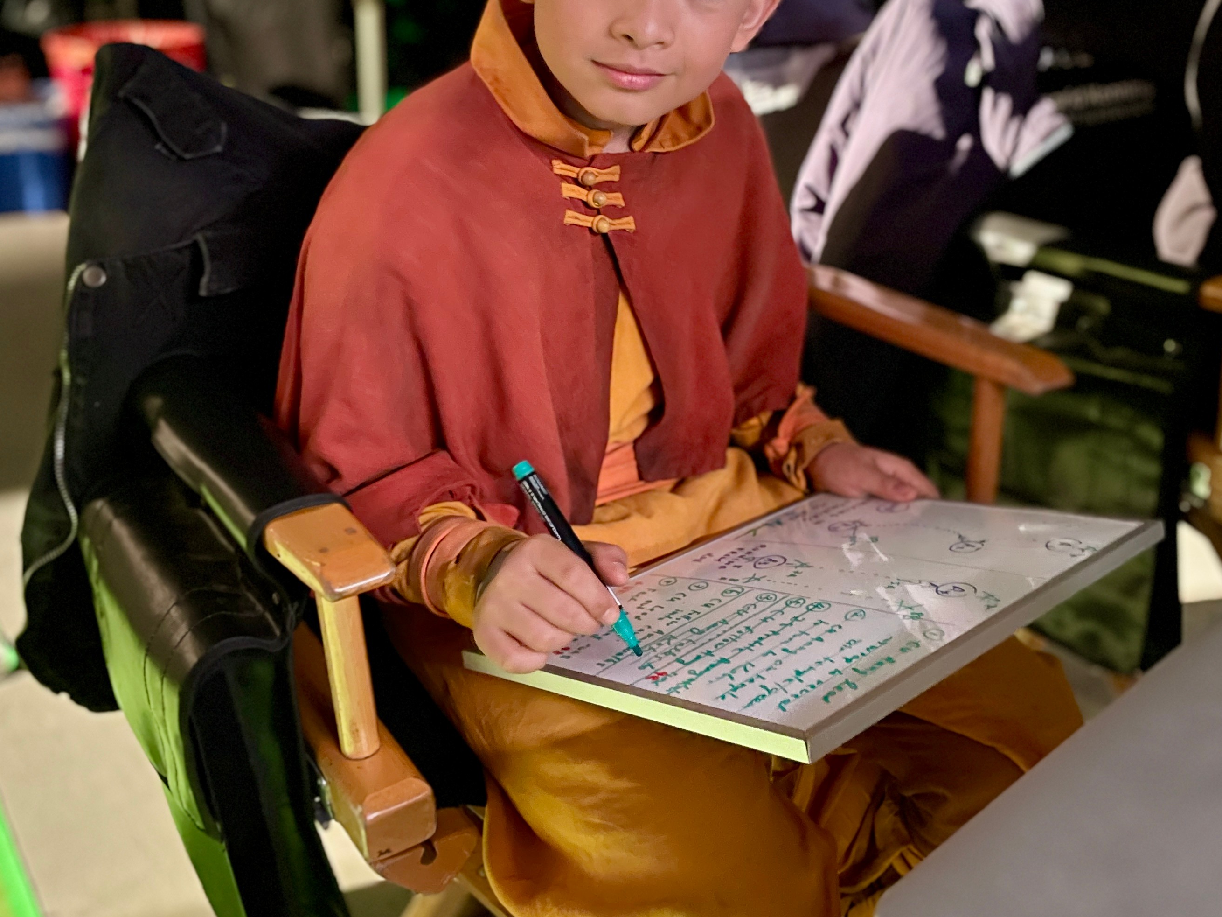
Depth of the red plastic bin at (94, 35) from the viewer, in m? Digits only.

4.33

